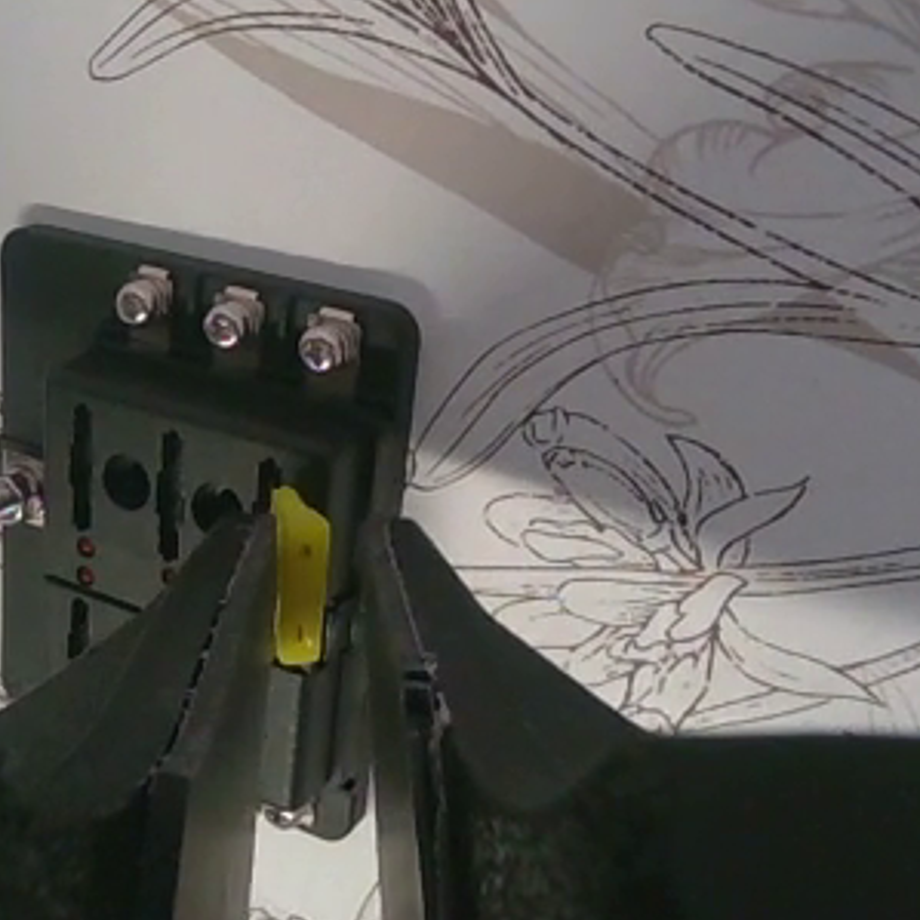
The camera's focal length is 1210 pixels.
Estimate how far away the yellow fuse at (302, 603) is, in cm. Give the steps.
Physical size ≈ 2.2 cm
Endpoints: (301, 496), (304, 665)
Apparent size = √((304 - 301)² + (665 - 496)²) = 169 px
Distance = focal length · physical size / apparent size = 1210 · 2.2 / 169 = 15.8 cm
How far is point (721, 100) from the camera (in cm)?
13.8
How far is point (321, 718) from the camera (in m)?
0.164
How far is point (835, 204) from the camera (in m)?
0.135
